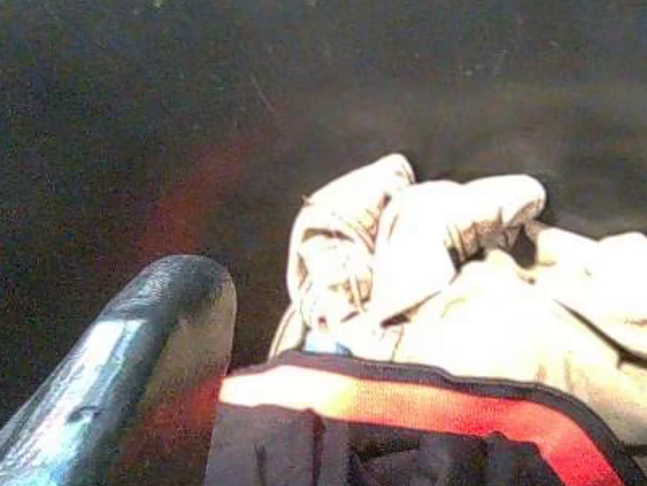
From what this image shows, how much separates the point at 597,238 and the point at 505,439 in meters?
0.094

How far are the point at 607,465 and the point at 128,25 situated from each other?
0.700 feet

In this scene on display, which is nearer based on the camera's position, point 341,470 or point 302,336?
point 341,470

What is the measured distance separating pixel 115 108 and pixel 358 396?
0.135 m

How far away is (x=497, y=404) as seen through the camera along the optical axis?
21.7cm

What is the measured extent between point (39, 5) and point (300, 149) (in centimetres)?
10.2

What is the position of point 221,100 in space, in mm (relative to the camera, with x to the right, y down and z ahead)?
(-37, -53, 252)

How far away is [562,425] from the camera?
0.693 ft

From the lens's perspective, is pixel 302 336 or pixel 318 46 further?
pixel 302 336

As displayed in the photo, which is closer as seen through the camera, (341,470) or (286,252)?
(341,470)

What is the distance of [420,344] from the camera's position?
235 mm

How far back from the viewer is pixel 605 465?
206mm

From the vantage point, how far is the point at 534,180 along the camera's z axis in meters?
0.251

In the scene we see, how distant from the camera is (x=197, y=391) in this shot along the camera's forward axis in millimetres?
86

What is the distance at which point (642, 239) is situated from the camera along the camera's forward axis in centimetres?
23.1

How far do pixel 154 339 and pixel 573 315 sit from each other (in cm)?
19.0

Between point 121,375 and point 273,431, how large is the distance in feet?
0.567

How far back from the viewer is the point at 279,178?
0.275m

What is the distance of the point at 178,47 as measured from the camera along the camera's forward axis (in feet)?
0.771

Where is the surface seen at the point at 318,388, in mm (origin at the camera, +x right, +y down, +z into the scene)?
(-1, 51, 235)

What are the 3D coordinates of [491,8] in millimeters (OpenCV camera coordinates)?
(53, -74, 203)
